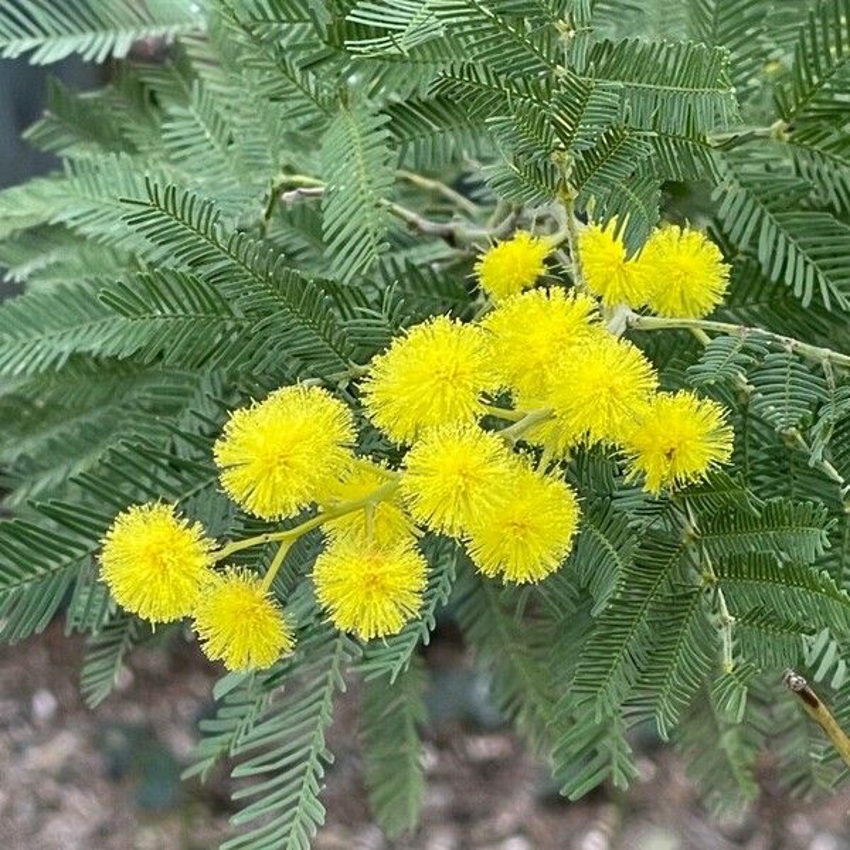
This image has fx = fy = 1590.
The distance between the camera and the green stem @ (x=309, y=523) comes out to 0.103 metres.
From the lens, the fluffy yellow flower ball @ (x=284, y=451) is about 0.098 metres away.
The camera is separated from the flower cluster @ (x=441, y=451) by 0.096 metres.
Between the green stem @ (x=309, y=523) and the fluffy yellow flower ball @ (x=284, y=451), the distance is 0.007 metres.
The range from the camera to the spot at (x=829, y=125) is 0.116 metres.
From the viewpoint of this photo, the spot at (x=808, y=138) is 0.118 metres away.
